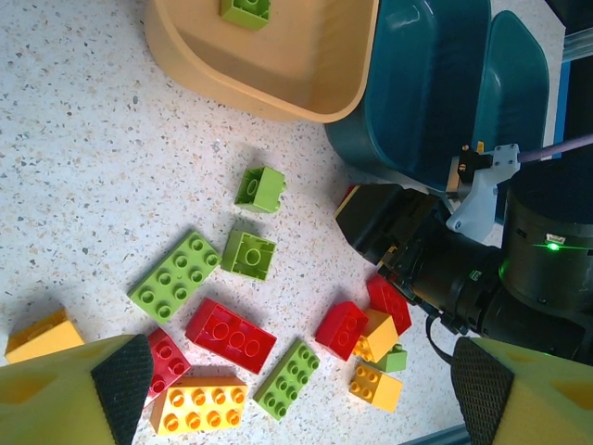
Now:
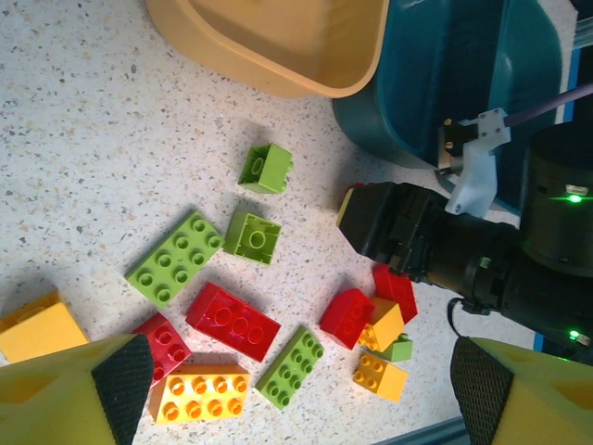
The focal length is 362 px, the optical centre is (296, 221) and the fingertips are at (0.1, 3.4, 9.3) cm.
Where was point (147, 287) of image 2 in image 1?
[149, 304]
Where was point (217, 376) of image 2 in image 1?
[215, 388]
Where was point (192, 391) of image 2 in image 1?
[191, 403]
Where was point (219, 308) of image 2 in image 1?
[216, 323]
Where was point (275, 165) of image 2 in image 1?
[269, 186]
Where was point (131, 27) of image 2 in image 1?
[132, 61]
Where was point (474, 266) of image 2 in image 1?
[461, 283]
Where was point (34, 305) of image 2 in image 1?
[43, 323]
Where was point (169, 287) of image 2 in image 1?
[169, 304]
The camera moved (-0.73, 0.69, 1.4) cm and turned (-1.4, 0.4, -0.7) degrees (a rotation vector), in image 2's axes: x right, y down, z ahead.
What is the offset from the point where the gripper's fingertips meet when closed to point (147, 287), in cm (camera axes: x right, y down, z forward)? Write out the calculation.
In image 1: (149, 304)
Lens distortion: small
Corrected for the turn = (149, 304) rotated by (1.4, -0.4, 0.7) degrees = (146, 293)
Shift in y = 293 - 287 = 6 px, too small to triangulate
Depth ~ 22.5 cm
Right of the camera = (x - centre x) * depth / focal length = (147 - 296) * 22.5 / 362 = -9.3 cm
Down from the camera = (y - centre y) * depth / focal length = (287 - 221) * 22.5 / 362 = 4.1 cm
From the fingertips = (right, down, depth) - fingertips = (-9.3, 4.1, 22.5) - (0.1, 3.4, 9.3) = (-9.4, 0.7, 13.2) cm
Between the fingers? no
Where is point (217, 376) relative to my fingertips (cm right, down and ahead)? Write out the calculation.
In image 1: (215, 388)
Lens distortion: small
Corrected for the turn = (215, 388) rotated by (1.4, -0.4, 0.7) degrees = (211, 377)
Shift in x = 211 - 217 = -6 px, too small to triangulate
Depth ~ 25.3 cm
Right of the camera = (x - centre x) * depth / focal length = (217 - 296) * 25.3 / 362 = -5.5 cm
Down from the camera = (y - centre y) * depth / focal length = (376 - 221) * 25.3 / 362 = 10.8 cm
From the fingertips = (right, down, depth) - fingertips = (-5.5, 10.8, 25.3) - (0.1, 3.4, 9.3) = (-5.6, 7.4, 16.0) cm
Between the fingers? no
